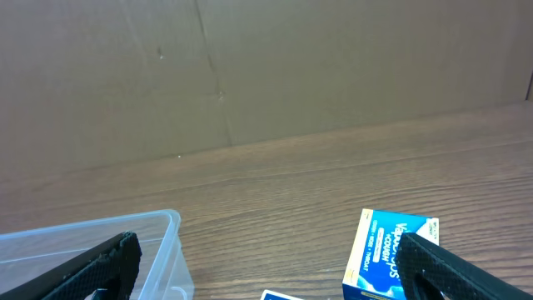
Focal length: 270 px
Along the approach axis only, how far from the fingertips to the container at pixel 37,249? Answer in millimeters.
150

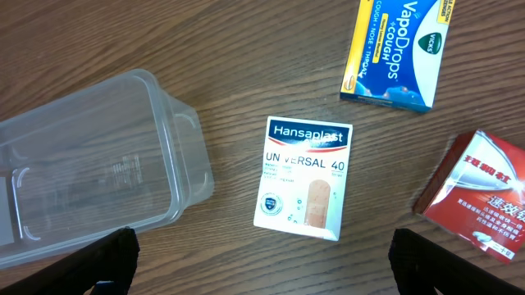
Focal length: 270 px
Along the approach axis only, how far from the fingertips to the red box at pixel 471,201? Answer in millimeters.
109

